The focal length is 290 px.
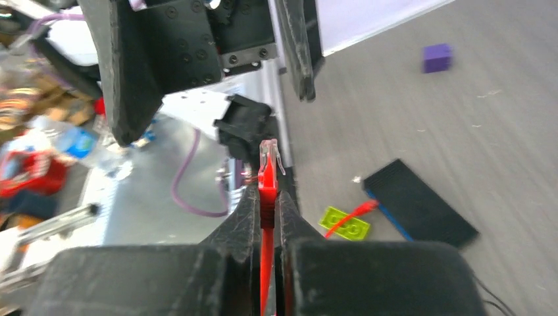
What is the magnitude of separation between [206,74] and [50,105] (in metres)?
3.65

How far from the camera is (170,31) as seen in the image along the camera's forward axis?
165mm

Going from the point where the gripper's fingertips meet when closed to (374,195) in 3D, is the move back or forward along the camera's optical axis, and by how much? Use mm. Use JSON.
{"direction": "forward", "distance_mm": 254}

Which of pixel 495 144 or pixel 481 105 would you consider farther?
pixel 481 105

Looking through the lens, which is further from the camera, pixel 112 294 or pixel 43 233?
pixel 43 233

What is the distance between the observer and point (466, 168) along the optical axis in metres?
0.39

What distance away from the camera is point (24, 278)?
0.65 metres

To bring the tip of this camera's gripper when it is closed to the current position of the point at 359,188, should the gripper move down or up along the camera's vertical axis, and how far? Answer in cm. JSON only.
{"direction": "down", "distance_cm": 2.4}

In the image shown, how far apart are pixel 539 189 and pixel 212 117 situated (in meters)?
0.43

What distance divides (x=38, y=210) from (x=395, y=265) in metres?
2.87

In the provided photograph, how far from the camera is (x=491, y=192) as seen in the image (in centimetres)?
36.1

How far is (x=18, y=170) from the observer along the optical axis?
247.8 centimetres

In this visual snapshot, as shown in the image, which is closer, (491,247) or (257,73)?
(491,247)

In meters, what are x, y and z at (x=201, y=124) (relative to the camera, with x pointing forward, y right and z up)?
(0.439, -0.114, 0.058)

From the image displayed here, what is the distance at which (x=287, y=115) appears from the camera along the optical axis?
588mm

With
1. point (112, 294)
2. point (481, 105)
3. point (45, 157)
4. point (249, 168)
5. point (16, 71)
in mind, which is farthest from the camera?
point (16, 71)

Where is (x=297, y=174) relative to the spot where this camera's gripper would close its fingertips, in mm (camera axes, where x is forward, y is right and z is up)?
(356, 41, -4)

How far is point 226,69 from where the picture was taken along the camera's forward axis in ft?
0.62

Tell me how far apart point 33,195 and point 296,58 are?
2848 millimetres

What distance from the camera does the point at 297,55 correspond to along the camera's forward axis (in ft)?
0.37

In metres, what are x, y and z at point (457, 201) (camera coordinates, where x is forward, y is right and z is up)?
(0.373, 0.241, -0.052)

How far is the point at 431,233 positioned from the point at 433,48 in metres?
0.31

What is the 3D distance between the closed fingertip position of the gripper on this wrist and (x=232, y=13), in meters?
0.12

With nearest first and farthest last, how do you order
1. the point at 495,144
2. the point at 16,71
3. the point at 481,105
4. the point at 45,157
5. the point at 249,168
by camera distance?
1. the point at 495,144
2. the point at 481,105
3. the point at 249,168
4. the point at 45,157
5. the point at 16,71

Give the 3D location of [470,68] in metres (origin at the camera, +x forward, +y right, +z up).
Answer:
(0.461, 0.319, 0.152)

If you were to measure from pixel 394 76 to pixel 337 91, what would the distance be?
0.10 meters

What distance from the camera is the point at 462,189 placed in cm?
37.7
